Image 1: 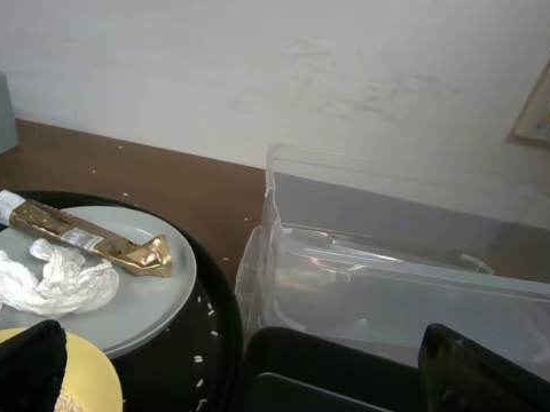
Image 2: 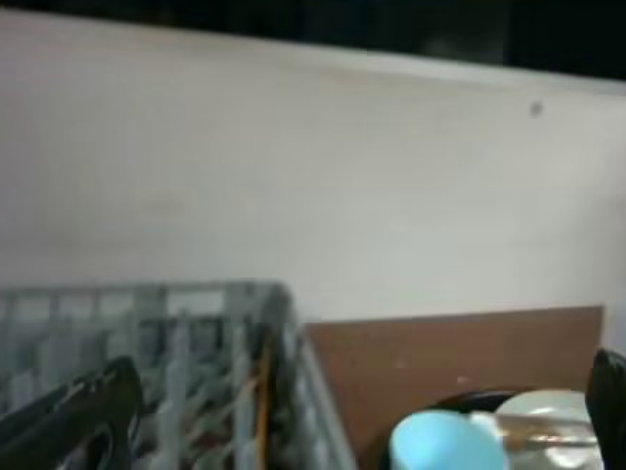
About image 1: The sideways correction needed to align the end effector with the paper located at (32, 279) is 7 inches to the left.
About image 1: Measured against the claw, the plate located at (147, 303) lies left.
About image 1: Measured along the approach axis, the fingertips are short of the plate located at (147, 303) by 7 inches.
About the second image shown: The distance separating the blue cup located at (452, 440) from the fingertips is 11 inches.
